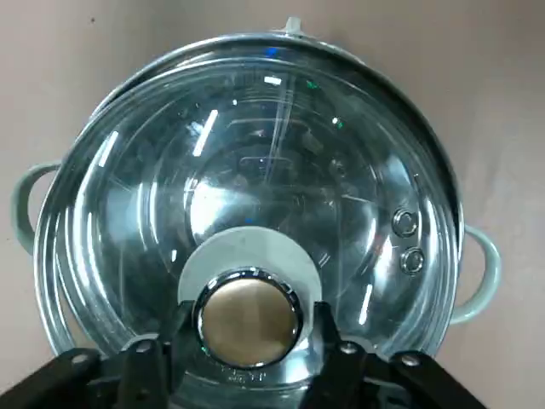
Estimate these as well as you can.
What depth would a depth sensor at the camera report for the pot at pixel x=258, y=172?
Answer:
21.4 cm.
